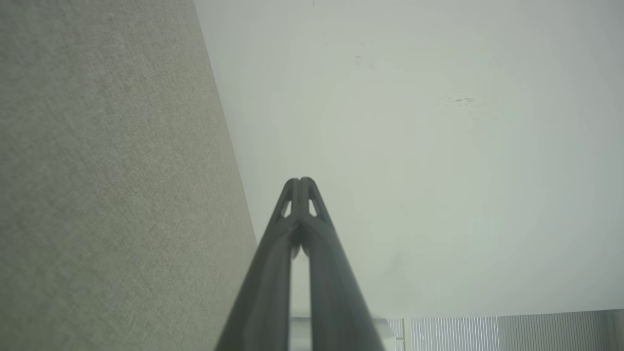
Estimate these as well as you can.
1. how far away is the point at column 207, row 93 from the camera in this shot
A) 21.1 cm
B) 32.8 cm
B)
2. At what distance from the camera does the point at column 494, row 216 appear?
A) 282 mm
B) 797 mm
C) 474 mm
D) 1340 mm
B)
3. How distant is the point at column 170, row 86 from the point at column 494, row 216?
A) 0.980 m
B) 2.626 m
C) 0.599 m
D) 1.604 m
A)
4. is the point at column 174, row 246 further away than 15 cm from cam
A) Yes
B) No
A)
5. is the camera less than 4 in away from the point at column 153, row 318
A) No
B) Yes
A)
